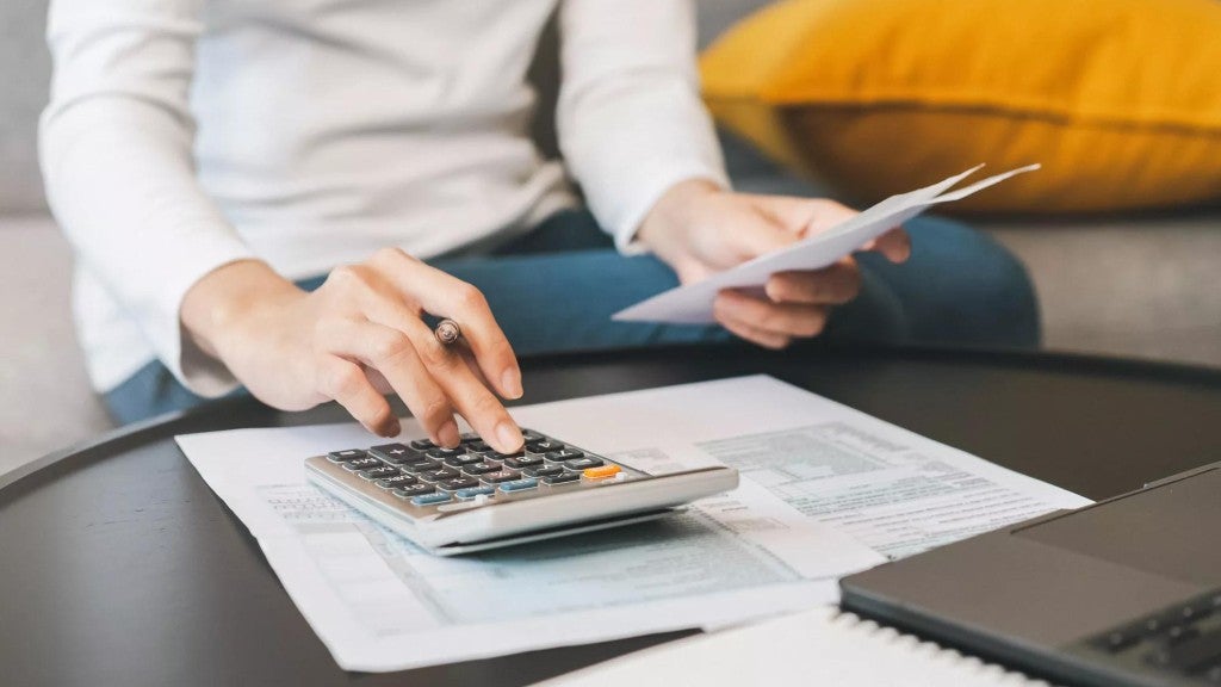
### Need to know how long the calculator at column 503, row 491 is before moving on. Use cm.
Approximately 13.8 centimetres.

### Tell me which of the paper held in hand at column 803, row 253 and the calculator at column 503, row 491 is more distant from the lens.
The paper held in hand, it's more distant.

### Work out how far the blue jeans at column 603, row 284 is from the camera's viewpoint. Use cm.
94.9 centimetres.

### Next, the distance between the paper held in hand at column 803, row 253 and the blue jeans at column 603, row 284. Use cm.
Close to 18.2 centimetres.

